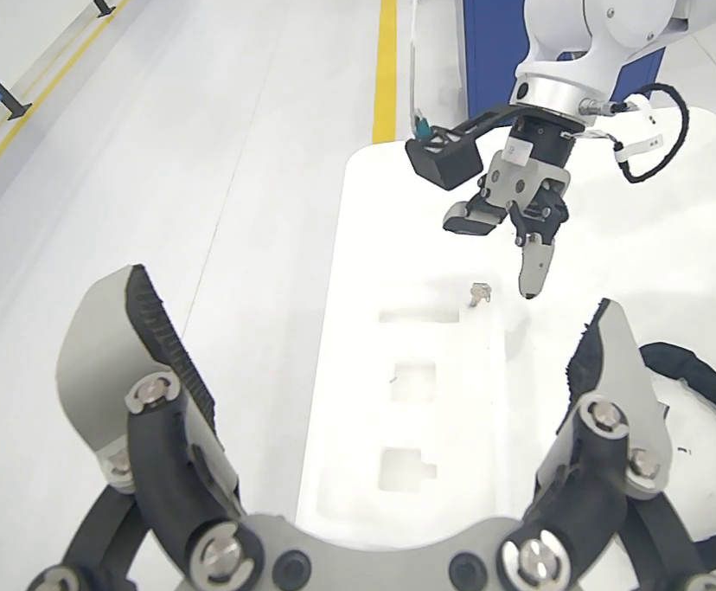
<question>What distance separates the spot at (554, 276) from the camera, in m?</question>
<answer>Estimated at 0.50m.</answer>
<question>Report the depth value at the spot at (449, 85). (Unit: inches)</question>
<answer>68in, roughly.</answer>
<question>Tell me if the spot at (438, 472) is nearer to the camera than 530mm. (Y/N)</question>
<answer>Y.</answer>
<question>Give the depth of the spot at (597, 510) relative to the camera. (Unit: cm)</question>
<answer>It's 7cm away.</answer>
